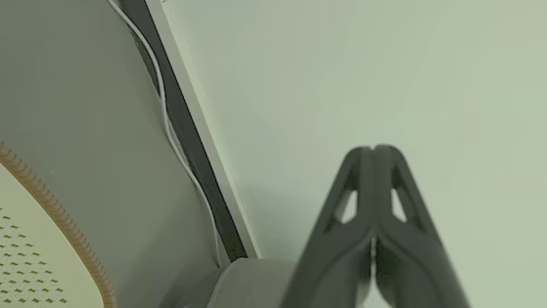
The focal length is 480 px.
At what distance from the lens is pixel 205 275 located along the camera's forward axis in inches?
32.56

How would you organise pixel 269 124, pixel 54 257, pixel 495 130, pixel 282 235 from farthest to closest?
1. pixel 282 235
2. pixel 269 124
3. pixel 495 130
4. pixel 54 257

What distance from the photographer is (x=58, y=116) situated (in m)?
0.571

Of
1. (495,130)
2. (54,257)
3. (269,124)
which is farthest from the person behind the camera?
(269,124)

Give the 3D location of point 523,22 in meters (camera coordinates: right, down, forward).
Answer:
(0.291, -0.156, 0.522)

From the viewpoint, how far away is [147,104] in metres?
0.710

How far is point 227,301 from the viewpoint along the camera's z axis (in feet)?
2.244

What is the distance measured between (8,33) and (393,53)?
0.426 meters

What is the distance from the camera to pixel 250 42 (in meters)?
0.662

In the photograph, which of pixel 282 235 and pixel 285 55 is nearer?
pixel 285 55

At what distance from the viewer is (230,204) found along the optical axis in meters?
0.867

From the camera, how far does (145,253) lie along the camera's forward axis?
69.9 centimetres

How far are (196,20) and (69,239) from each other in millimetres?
352

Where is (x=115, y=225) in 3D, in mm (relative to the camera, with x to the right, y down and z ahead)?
(-197, 89, 648)

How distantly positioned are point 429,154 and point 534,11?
25.4cm

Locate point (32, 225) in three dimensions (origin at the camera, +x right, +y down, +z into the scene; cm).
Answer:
(-19.1, 5.6, 41.7)

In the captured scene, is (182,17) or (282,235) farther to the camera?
(282,235)

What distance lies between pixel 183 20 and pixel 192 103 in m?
0.131

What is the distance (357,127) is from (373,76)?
0.092m

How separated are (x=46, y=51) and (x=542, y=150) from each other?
626 millimetres

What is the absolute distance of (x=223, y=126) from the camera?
2.553ft

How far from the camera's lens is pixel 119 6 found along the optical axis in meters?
0.660
